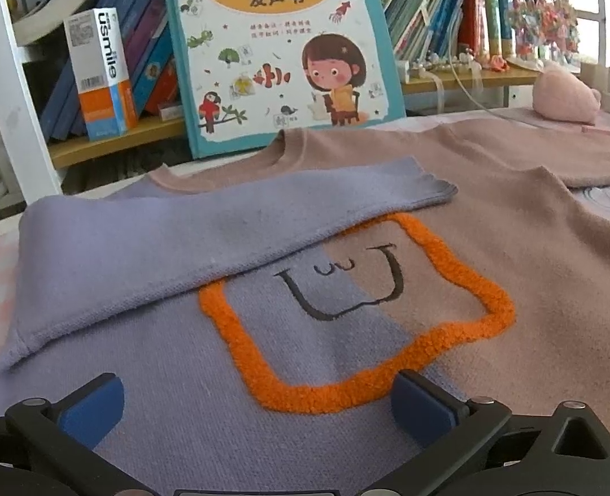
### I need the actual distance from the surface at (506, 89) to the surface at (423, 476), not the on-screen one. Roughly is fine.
about 68cm

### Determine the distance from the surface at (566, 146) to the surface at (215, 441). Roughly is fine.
about 46cm

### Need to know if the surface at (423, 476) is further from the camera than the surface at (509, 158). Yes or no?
no

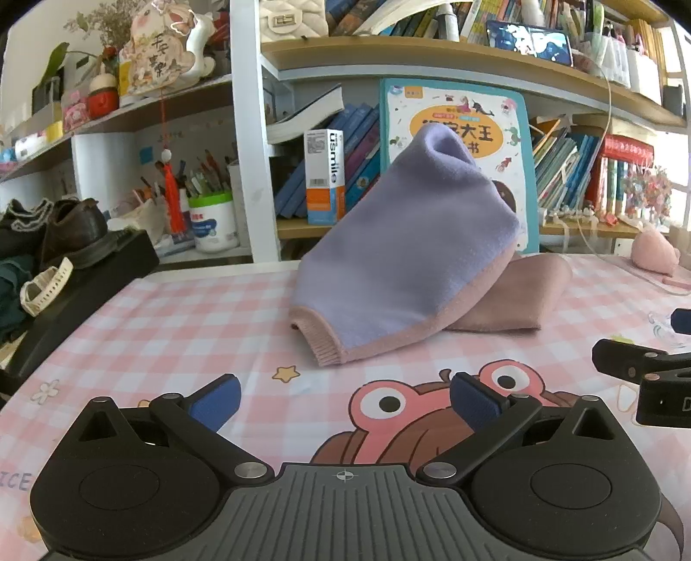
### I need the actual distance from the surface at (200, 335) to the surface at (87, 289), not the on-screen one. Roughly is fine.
about 21cm

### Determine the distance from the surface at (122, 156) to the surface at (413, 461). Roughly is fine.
about 86cm

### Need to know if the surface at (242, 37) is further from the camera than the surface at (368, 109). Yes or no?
no

